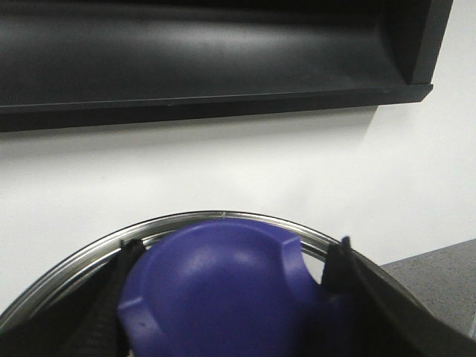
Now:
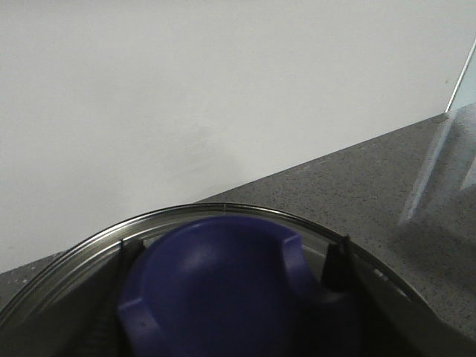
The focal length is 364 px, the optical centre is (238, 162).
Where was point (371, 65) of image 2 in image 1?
[432, 192]
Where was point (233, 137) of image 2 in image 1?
hidden
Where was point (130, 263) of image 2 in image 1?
on the gripper
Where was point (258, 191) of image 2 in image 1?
hidden
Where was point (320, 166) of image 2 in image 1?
[391, 271]
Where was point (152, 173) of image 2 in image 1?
hidden
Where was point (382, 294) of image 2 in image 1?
on the gripper
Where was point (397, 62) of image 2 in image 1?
[455, 190]
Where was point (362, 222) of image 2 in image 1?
hidden
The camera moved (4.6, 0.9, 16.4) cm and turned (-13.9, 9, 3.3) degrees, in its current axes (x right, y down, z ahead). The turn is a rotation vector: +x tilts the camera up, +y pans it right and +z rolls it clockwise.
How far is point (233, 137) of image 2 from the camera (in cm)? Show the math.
Same point in image 1: hidden, so can't triangulate
Depth ≈ 42.4 cm
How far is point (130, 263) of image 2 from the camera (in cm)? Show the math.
Same point in image 1: it moves with the camera, so can't triangulate
Depth ≈ 9.5 cm
